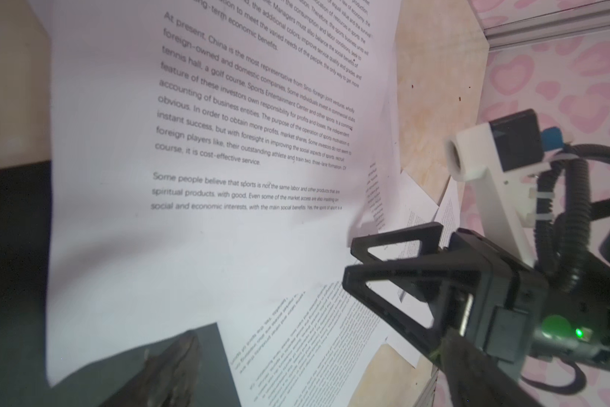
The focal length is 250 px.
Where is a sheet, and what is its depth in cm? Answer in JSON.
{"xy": [217, 84], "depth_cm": 12.7}
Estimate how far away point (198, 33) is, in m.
0.117
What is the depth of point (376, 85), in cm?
23.1
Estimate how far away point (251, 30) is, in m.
0.135
